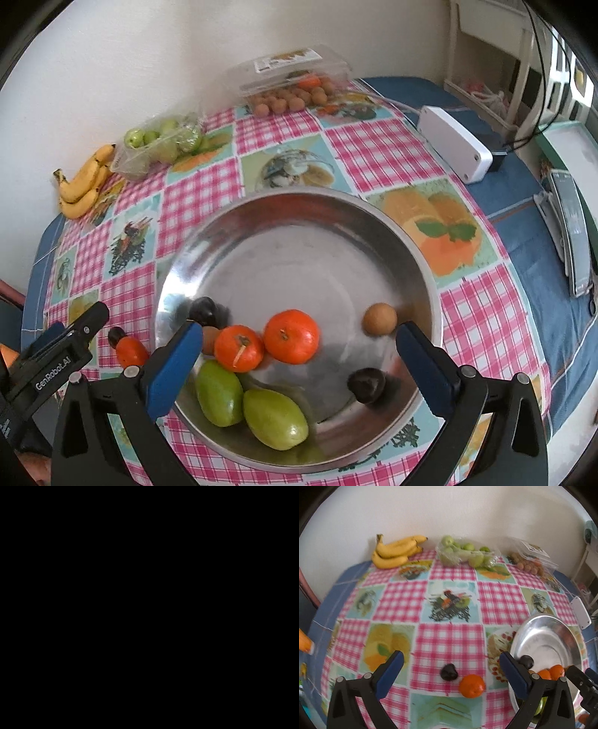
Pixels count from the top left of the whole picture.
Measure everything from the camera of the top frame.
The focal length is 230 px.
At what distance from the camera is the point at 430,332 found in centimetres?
13.0

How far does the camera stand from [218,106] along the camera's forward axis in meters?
0.37

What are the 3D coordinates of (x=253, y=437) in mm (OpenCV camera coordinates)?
(-34, 138, 132)

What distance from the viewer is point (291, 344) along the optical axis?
144mm

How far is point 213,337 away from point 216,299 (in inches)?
1.76

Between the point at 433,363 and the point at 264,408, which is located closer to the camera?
the point at 433,363

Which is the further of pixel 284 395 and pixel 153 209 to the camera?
pixel 153 209

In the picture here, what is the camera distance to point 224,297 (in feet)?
0.66

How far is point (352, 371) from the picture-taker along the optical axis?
0.16 m

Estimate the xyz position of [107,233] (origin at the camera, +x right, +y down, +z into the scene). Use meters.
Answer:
(-0.318, -0.038, 0.284)

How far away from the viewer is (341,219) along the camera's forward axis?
19.7cm

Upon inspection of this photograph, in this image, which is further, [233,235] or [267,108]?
[267,108]

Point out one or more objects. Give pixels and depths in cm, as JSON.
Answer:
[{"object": "small brown fruit", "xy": [379, 318], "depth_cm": 15.2}, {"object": "white power box", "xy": [453, 144], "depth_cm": 20.4}, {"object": "steel bowl", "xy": [299, 209], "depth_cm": 20.8}]

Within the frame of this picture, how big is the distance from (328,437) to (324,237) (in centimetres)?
17.0

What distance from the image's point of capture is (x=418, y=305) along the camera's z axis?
0.15m

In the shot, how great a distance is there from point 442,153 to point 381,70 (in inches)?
11.84

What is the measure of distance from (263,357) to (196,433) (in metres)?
0.09

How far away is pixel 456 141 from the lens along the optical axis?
0.20 m
